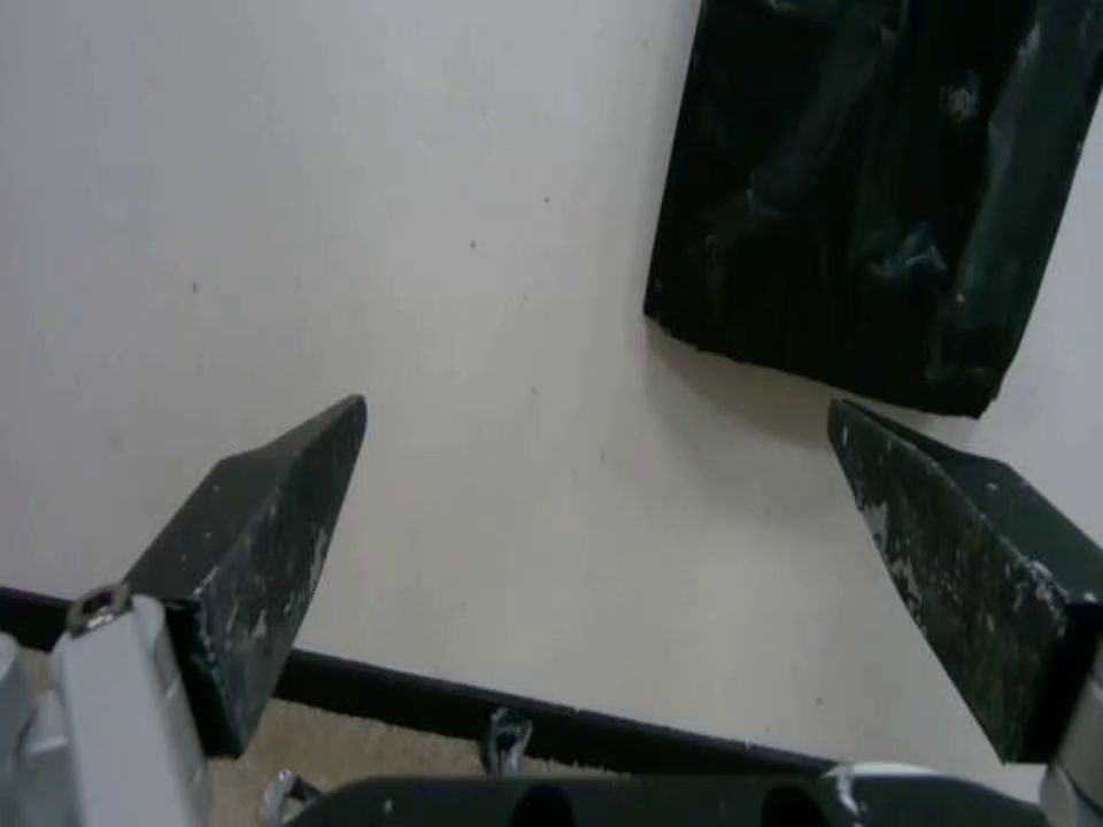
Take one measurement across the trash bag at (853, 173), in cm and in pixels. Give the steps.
Physical size ≈ 29.3 cm
Edges: (676, 138), (1060, 215)
Apparent size = √((1060 - 676)² + (215 - 138)²) = 392 px
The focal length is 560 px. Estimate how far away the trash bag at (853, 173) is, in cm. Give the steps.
Depth = focal length · physical size / apparent size = 560 · 29.3 / 392 = 41.9 cm
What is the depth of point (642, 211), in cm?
48.3
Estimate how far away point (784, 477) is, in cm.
54.6
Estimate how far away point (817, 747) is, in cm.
63.5
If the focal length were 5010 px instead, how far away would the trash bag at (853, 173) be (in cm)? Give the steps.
Depth = focal length · physical size / apparent size = 5010 · 29.3 / 392 = 374.5 cm
